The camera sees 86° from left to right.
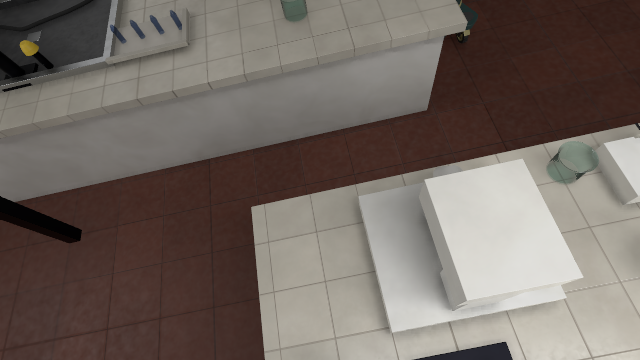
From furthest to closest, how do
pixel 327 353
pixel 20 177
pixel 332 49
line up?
pixel 20 177, pixel 332 49, pixel 327 353

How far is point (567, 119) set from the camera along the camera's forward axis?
260.7cm

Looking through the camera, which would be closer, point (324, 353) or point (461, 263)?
point (461, 263)

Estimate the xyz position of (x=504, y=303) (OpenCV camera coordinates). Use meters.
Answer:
(0.663, 0.444, 1.241)

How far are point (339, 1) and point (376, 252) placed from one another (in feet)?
5.375

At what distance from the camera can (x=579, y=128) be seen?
256.3cm

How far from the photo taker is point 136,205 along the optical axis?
9.115 ft

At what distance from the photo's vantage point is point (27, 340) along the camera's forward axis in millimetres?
2415

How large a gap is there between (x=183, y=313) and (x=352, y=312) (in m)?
1.490

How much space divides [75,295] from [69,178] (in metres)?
0.928

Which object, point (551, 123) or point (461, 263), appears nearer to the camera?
point (461, 263)

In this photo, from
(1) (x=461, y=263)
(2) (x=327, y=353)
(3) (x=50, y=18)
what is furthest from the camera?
(3) (x=50, y=18)

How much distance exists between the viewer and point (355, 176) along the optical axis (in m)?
2.633

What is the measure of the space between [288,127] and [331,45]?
825 mm

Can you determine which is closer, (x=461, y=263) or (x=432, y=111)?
(x=461, y=263)

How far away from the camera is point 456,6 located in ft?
6.679

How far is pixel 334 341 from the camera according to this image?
1.342 metres

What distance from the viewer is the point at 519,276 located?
929mm

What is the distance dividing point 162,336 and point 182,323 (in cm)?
15.0

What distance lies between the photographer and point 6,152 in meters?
2.387

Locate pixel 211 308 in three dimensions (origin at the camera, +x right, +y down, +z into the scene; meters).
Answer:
(-0.737, 0.872, 2.344)

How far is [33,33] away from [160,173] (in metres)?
1.289

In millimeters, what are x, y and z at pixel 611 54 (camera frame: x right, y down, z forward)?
(2370, -1020, 2808)
